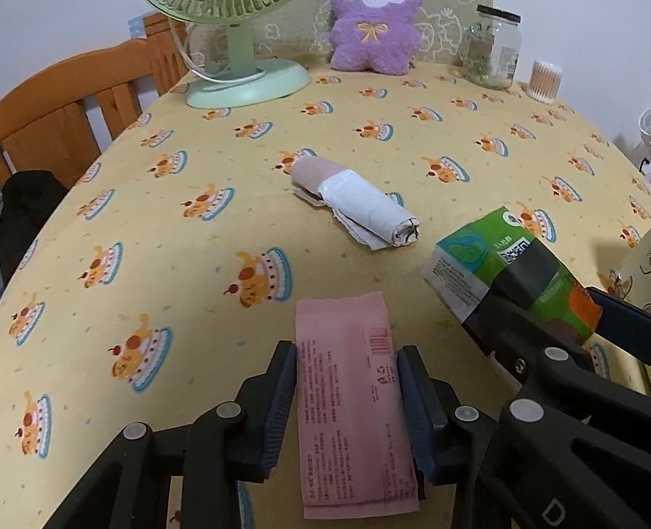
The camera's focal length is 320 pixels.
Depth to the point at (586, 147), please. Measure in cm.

29.2

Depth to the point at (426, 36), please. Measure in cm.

45.0

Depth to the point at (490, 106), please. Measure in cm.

34.6

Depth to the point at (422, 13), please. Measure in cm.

41.5

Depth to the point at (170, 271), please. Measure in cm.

17.3

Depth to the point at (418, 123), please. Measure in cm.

29.2

